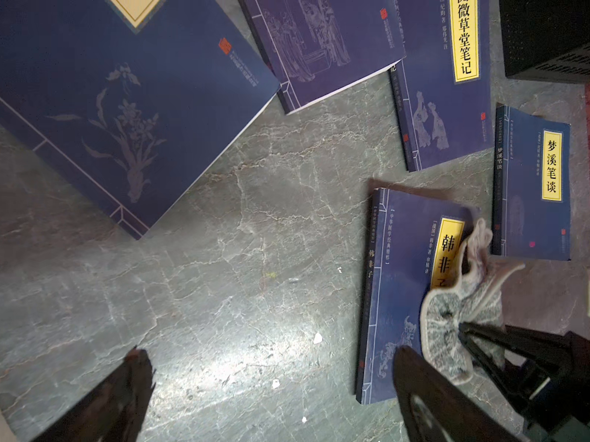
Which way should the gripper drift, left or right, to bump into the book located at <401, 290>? right
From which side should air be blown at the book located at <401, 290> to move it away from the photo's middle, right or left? left
